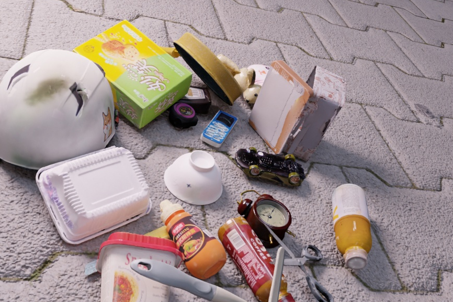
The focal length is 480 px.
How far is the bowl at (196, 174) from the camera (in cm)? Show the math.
Endpoints: (163, 177), (221, 177)
True span ~ 11.1 cm
Span in pixels = 221 - 163 = 58 px
Distance = focal length * true span / span in pixels = 480 * 11.1 / 58 = 91.9 cm
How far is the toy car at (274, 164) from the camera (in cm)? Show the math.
Endpoints: (235, 158), (304, 172)
True span ~ 14.8 cm
Span in pixels = sqrt((304 - 235)**2 + (172 - 158)**2) = 70 px
Distance = focal length * true span / span in pixels = 480 * 14.8 / 70 = 101.5 cm
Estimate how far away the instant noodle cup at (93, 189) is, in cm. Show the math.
Endpoints: (48, 211), (142, 171)
True span ~ 16.6 cm
Span in pixels = sqrt((142 - 48)**2 + (211 - 171)**2) = 102 px
Distance = focal length * true span / span in pixels = 480 * 16.6 / 102 = 78.1 cm
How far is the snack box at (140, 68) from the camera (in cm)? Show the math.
Endpoints: (106, 29), (166, 109)
True span ~ 21.4 cm
Span in pixels = sqrt((166 - 106)**2 + (109 - 29)**2) = 100 px
Distance = focal length * true span / span in pixels = 480 * 21.4 / 100 = 102.7 cm
